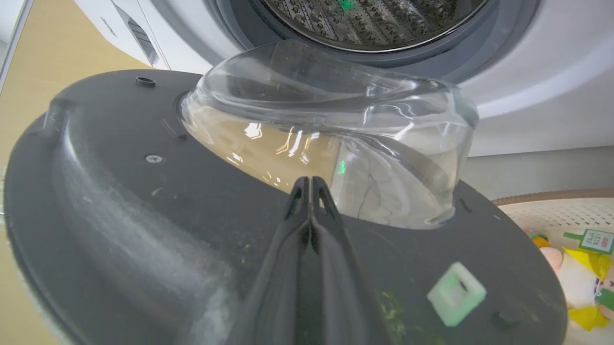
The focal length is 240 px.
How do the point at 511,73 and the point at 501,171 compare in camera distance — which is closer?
the point at 511,73

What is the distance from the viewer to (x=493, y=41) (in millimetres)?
235

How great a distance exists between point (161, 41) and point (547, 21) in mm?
462

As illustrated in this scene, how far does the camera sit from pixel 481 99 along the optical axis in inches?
13.08

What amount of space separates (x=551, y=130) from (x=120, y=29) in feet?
2.203

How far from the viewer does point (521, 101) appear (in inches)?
11.81

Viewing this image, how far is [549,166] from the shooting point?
1.404ft

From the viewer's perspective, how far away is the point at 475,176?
1.858 feet

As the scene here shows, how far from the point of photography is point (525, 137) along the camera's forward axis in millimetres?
395

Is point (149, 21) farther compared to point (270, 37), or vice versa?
point (270, 37)

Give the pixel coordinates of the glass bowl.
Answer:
(335, 138)

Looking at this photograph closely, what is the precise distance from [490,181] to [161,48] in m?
0.704

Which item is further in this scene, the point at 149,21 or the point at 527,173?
the point at 527,173

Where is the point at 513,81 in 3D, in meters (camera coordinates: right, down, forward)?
(0.255, -0.109, 0.281)

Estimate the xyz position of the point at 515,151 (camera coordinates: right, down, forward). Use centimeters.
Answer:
(42.2, -3.8, 46.5)

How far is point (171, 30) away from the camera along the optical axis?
313mm

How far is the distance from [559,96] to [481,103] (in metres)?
0.086

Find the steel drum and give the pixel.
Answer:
(374, 18)

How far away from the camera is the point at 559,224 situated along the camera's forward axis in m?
0.372
